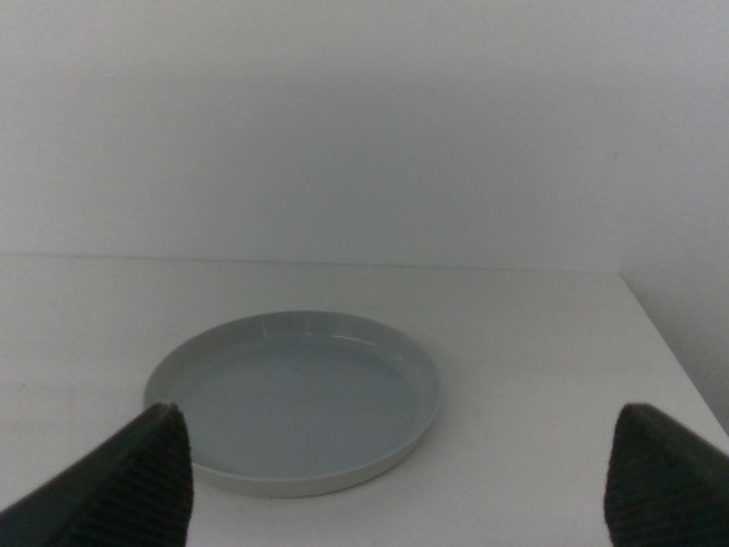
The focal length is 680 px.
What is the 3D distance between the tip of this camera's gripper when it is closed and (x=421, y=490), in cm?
27.2

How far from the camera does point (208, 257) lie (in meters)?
0.66

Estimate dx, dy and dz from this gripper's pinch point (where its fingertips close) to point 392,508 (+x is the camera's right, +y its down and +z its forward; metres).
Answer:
(0.009, 0.091, 0.243)

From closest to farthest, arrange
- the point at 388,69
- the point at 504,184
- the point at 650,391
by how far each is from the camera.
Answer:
the point at 650,391, the point at 388,69, the point at 504,184

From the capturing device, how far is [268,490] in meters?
0.36

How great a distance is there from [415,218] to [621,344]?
211 millimetres

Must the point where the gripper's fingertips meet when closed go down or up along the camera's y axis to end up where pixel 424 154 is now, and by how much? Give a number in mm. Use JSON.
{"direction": "up", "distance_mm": 139}

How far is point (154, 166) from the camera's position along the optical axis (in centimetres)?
62.3

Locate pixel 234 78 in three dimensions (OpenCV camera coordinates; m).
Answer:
(-0.111, -0.167, 0.589)

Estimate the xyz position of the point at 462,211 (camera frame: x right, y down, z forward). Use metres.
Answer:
(0.090, -0.057, 0.634)

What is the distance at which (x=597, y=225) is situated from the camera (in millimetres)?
635

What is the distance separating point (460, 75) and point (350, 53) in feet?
0.31

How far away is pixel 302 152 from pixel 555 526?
384mm

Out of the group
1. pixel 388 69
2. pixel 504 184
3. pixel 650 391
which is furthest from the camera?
pixel 504 184

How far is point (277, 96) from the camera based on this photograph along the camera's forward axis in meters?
0.59

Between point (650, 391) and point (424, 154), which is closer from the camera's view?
point (650, 391)

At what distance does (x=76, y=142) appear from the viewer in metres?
0.61

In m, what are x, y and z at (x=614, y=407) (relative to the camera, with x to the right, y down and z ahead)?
(0.165, 0.089, 0.456)

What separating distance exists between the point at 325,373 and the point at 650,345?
0.841 feet

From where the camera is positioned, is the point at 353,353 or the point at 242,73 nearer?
the point at 353,353

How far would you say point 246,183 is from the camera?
0.63 metres

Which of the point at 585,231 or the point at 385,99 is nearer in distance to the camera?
the point at 385,99

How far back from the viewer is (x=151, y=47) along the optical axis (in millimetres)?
581

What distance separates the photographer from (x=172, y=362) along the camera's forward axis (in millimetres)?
458

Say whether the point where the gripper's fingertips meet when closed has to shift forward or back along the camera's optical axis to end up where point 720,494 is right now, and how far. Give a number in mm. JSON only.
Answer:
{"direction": "back", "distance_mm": 32}

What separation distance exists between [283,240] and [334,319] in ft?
0.52

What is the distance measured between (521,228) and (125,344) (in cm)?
36.1
